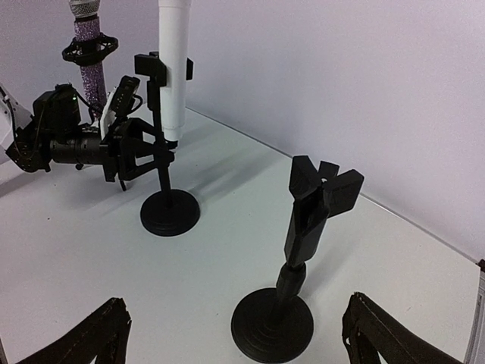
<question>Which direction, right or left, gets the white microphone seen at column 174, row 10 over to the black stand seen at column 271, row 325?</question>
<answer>right</answer>
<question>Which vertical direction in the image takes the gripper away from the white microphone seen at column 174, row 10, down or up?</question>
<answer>down</answer>
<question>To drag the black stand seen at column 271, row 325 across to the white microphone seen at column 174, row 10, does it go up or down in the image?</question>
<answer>up</answer>
